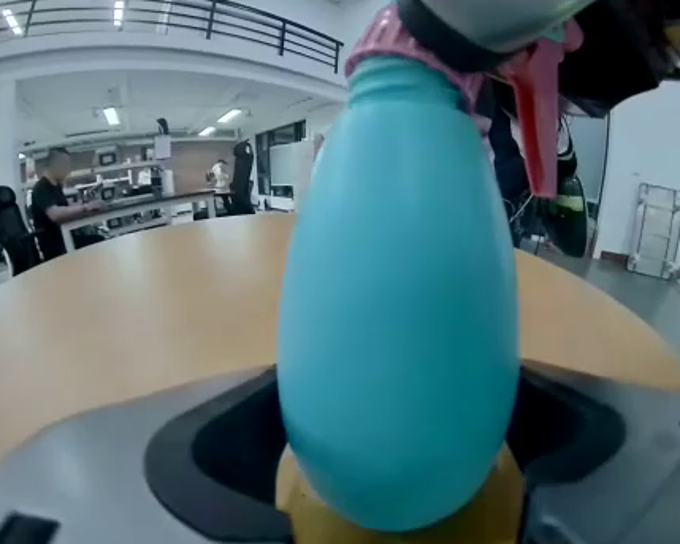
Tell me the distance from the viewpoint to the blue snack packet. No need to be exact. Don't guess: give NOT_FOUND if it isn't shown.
NOT_FOUND
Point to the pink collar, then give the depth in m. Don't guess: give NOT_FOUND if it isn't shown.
(409, 49), 0.04m
